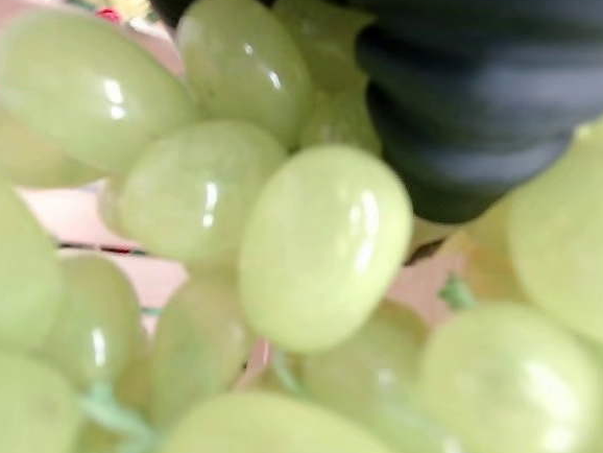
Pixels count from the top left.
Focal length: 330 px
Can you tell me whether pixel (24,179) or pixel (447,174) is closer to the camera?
Pixel (447,174) is in front.
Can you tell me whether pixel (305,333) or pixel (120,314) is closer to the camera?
Pixel (305,333) is in front.
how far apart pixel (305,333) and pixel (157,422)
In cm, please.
About 5.3 centimetres apart.
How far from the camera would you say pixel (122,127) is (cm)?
The camera is 7.1 centimetres from pixel (122,127).
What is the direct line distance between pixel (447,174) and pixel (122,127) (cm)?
The distance is about 6.6 centimetres.
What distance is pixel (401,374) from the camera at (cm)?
Somewhere near 6.8 centimetres.
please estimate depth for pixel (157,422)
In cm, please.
Roughly 8.5 centimetres from the viewpoint.
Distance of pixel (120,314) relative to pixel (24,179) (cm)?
About 4.1 centimetres, straight-line.
